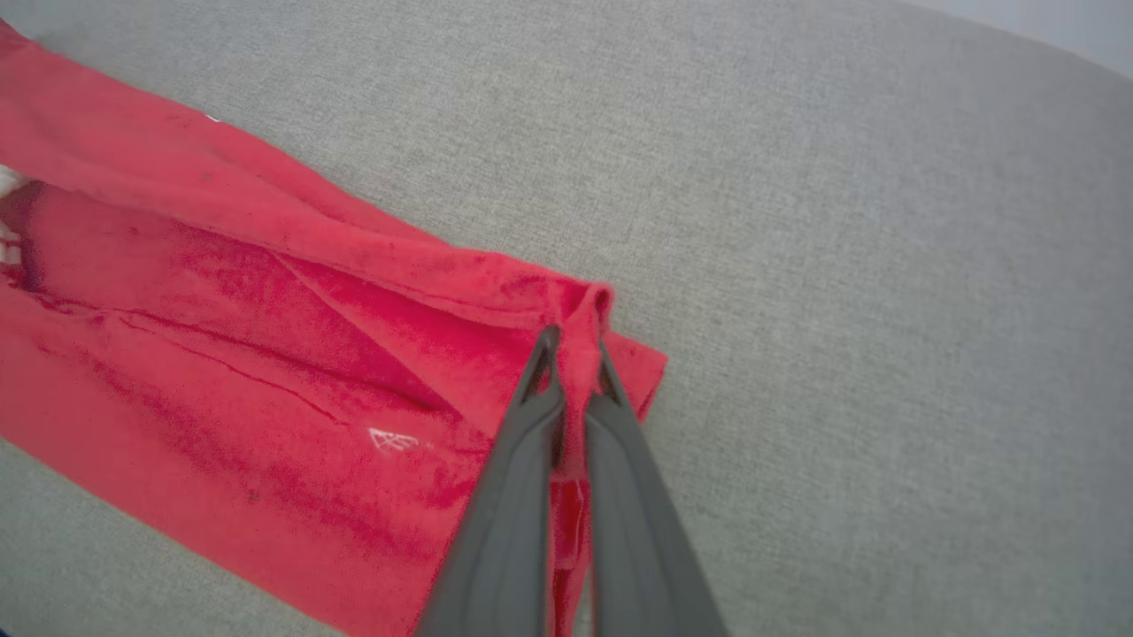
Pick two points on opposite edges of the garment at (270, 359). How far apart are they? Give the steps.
Real size ≈ 15.2 cm
Opposite edges: (189, 546), (343, 193)
Apparent size = √((343 − 189)² + (546 − 193)²) = 385 px
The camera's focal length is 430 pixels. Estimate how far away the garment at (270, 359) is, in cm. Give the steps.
Depth = focal length × real size / apparent size = 430 × 15.2 / 385 = 17.0 cm
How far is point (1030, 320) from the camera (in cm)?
17.7
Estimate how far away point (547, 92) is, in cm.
21.7
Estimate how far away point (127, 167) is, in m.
0.19
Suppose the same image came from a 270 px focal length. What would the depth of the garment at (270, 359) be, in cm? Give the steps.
Depth = focal length × real size / apparent size = 270 × 15.2 / 385 = 10.7 cm
